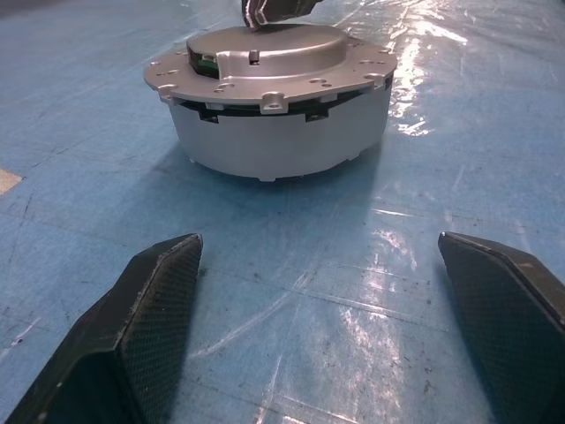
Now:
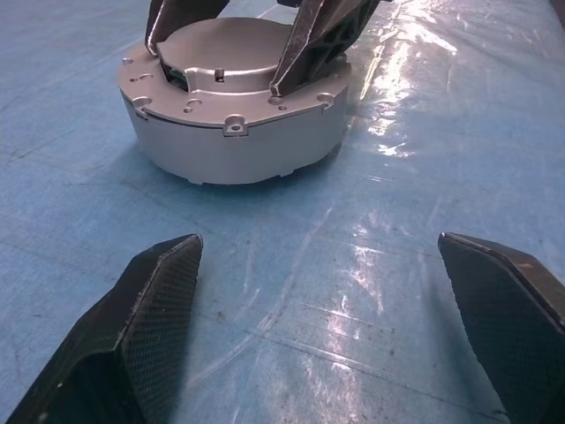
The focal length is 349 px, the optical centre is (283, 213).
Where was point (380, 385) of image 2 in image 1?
[420, 330]
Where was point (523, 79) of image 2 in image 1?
[536, 61]
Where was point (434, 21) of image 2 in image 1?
[442, 18]
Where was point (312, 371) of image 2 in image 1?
[352, 321]
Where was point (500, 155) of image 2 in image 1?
[519, 128]
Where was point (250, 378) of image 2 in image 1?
[290, 329]
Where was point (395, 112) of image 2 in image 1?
[411, 96]
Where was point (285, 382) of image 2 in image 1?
[325, 331]
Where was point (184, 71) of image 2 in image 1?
[216, 54]
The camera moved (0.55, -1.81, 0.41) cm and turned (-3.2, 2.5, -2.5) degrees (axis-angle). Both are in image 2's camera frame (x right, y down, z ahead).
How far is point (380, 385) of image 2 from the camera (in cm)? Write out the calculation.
Same point in image 1: (420, 330)
Lens distortion: small
With the camera's turn undone = (420, 330) rotated by (3.2, -2.5, 2.5) degrees = (396, 312)
Shift in y = 312 − 385 = -73 px
Pixels from centre = 312 − 213 = 99 px
Depth = (focal length × move down − pixels from centre × move ahead) / shift = (349 × (-1.81) − 99 × 0.41) / (-73) = (-631.69 − 40.59) / (-73) = -672.28 / (-73) = 9.2 cm
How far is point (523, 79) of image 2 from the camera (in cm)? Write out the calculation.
Same point in image 1: (536, 61)
Lens distortion: small
With the camera's turn undone = (536, 61) rotated by (3.2, -2.5, 2.5) degrees = (526, 53)
Shift in y = 53 − 79 = -26 px
Pixels from centre = 53 − 213 = -160 px
Depth = (focal length × move down − pixels from centre × move ahead) / shift = (349 × (-1.81) − (-160) × 0.41) / (-26) = (-631.69 − (-65.6)) / (-26) = -566.09 / (-26) = 21.8 cm
